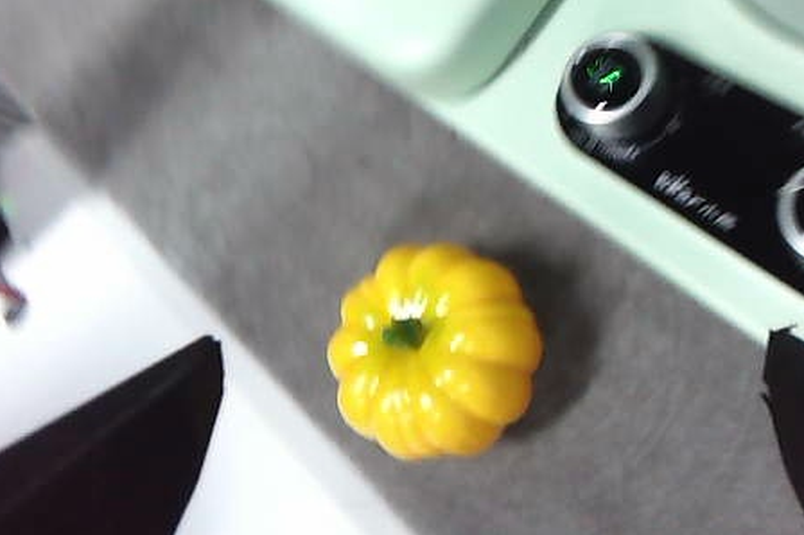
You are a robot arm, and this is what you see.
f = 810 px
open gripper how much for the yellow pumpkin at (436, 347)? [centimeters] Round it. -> About 8 cm.
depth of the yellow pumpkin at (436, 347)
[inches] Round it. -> About 12 in.
